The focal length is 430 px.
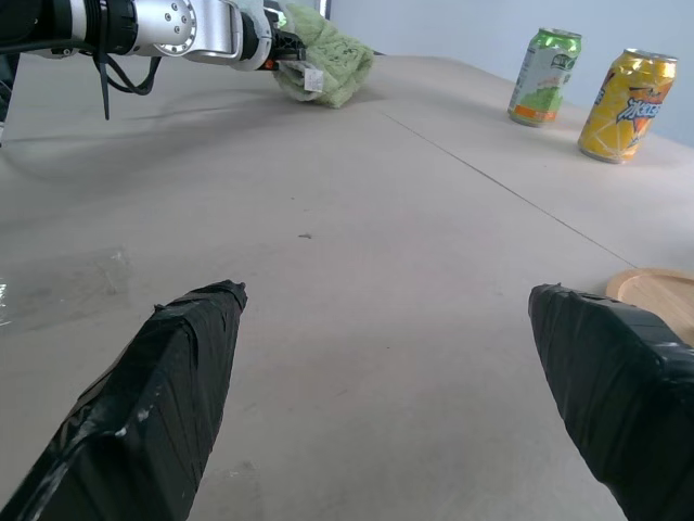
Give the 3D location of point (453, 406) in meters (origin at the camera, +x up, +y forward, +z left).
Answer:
(-0.064, 0.188, -0.050)

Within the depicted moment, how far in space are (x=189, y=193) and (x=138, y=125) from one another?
5.97 inches

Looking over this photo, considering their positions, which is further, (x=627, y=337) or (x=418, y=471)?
(x=418, y=471)

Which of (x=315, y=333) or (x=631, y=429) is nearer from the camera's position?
(x=631, y=429)

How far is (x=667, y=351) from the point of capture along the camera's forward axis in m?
0.06

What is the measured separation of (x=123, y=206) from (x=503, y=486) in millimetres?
278

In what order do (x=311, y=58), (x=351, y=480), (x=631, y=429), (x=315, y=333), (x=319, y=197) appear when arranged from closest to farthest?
(x=631, y=429), (x=351, y=480), (x=315, y=333), (x=319, y=197), (x=311, y=58)

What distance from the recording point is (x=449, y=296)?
9.98 inches

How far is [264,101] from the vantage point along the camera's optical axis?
0.52 m

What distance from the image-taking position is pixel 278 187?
340 mm

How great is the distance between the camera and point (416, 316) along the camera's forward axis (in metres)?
0.24

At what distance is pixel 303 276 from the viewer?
253 mm

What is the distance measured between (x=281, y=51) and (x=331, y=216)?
0.24 metres

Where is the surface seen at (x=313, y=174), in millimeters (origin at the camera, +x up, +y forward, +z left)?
(74, 367, 23)

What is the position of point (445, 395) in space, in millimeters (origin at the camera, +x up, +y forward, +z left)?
(-61, 193, -47)

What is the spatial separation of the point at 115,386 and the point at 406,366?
162 millimetres

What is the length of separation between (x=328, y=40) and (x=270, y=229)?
1.037 feet

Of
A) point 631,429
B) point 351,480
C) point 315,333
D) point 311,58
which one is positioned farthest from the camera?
point 311,58

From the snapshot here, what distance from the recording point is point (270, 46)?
0.43 meters

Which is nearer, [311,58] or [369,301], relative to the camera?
[369,301]

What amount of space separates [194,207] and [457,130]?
34.6cm

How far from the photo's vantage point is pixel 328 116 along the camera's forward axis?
49.9 cm

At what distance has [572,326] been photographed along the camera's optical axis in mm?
83
